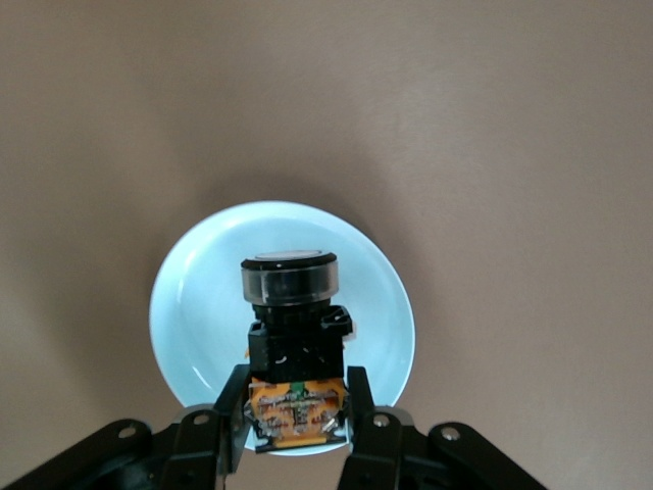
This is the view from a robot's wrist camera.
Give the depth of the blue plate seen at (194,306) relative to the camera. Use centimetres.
29.0 cm.
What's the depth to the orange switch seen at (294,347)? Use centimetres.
14.0 cm.
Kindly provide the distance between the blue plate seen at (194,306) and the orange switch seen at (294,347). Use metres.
0.173 m.
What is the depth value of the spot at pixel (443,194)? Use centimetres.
25.9 cm.
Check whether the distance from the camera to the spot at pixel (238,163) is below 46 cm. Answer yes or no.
Yes.
